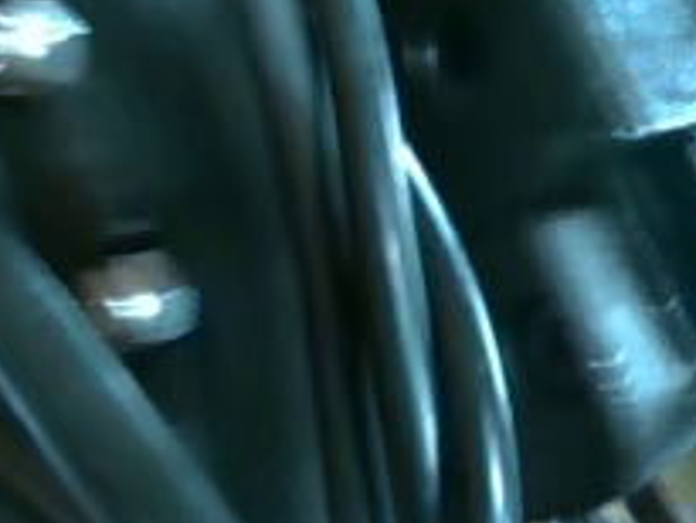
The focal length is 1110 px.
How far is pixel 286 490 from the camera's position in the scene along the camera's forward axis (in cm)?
8.4

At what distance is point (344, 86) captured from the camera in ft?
0.26

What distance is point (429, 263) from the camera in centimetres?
7.8

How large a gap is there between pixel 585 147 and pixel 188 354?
0.03 m

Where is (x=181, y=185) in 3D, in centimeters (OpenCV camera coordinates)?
(-1.3, -0.6, 8.6)

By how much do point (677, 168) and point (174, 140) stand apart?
1.53 inches

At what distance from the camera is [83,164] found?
0.09m

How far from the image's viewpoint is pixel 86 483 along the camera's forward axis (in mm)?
73

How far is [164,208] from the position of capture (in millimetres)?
86

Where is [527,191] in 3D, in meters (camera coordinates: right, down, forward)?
(0.014, -0.005, 0.084)

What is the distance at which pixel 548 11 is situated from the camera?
0.09 metres

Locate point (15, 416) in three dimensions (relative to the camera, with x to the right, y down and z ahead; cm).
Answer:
(-2.2, 1.0, 7.4)

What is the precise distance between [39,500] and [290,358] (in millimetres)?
21

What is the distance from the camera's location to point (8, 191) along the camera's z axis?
3.31 inches

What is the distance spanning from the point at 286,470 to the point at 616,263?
0.097ft

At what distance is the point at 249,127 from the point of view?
86 millimetres
